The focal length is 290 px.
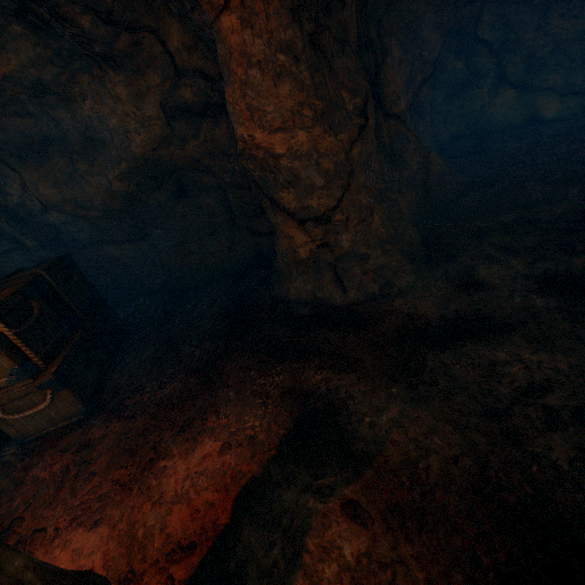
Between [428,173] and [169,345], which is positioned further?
[428,173]

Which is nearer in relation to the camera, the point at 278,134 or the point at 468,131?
the point at 278,134

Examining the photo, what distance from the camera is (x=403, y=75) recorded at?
254 inches

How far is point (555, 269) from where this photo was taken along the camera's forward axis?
10.4 feet

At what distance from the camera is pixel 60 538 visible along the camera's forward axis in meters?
2.58

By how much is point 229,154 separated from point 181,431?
165 inches

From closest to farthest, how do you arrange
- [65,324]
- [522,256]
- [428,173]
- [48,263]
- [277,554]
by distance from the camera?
1. [277,554]
2. [522,256]
3. [65,324]
4. [48,263]
5. [428,173]

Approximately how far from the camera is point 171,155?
5.36 meters

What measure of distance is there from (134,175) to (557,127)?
10.2 metres

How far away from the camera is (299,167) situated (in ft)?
11.8

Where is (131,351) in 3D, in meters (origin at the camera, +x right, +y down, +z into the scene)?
(-2.63, 0.96, 4.77)

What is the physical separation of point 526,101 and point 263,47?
9.66m

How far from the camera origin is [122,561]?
2281mm

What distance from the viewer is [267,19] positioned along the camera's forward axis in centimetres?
289

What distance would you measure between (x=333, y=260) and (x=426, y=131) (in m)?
7.01

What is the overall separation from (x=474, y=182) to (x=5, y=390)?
830cm

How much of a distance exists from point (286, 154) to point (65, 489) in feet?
14.2

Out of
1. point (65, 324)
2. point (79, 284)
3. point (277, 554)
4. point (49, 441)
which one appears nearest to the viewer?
point (277, 554)

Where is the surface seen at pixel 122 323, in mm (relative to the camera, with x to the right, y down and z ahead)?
(-3132, 566, 5402)

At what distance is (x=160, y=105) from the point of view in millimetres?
4715

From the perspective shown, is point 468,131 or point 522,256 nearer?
point 522,256

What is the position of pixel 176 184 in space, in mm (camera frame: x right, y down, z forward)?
(-2387, -2236, 6039)

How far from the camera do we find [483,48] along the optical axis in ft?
26.9
